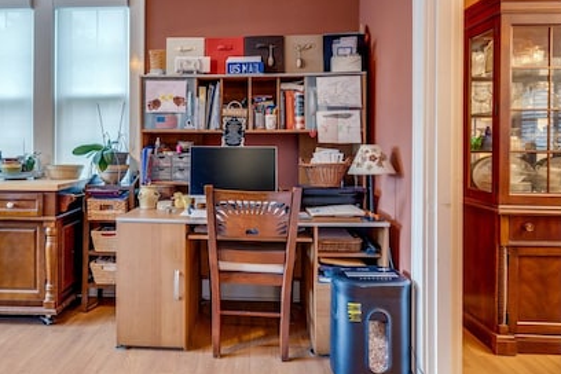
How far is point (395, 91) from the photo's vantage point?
2.50 meters

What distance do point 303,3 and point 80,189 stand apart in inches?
84.7

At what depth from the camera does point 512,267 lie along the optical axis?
2726 millimetres

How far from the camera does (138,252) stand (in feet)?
7.98

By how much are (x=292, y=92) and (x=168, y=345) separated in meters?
1.78

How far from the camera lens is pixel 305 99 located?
9.81 ft

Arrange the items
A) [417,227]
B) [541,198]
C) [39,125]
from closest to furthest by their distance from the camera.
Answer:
[417,227]
[541,198]
[39,125]

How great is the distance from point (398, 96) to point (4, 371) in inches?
99.2

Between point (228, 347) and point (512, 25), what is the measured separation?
2.45 meters

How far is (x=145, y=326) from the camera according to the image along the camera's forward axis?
2.46 m

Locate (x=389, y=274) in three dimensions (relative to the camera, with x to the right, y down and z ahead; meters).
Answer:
(0.53, 0.43, 2.34)

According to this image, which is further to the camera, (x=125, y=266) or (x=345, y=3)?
(x=345, y=3)

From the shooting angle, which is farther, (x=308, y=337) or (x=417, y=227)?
(x=308, y=337)

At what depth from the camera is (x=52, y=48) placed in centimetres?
309

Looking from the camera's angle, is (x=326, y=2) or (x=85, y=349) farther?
(x=326, y=2)

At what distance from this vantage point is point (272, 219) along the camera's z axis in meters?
2.33

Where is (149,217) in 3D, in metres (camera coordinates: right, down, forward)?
(-0.75, 0.18, 2.44)

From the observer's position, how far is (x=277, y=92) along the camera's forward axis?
9.92 ft

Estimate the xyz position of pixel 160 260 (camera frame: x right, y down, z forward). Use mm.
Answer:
(-687, 415, 2444)

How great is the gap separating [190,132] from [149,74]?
1.63 feet

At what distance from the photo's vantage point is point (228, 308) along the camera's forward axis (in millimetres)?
3136

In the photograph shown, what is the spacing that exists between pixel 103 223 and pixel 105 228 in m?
0.06

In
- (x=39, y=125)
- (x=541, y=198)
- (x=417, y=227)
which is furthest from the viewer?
(x=39, y=125)
